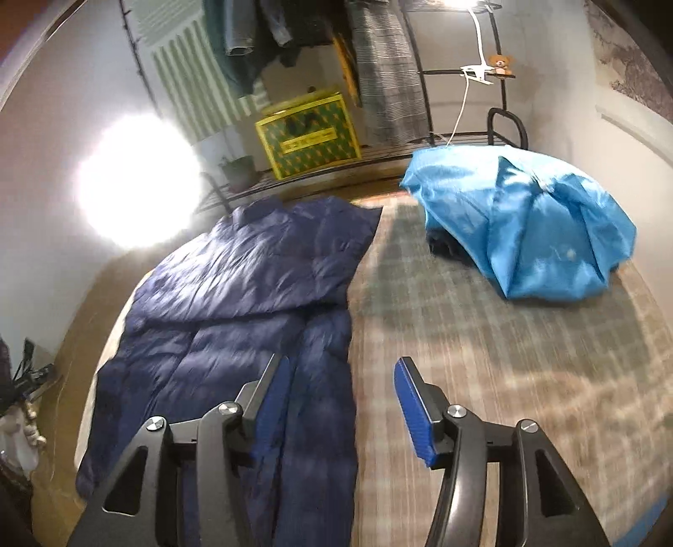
1. Where in the image do you see the crumpled light-blue garment, and how far from the camera (in inches)? Not visible? Then just say NOT_FOUND.
(526, 227), 9.2 in
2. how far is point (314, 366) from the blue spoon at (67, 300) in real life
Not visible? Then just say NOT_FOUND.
NOT_FOUND
3. At which pixel can you see any jacket, and how far away, in inches? Not visible? Then just say NOT_FOUND.
(236, 303), 13.9 in
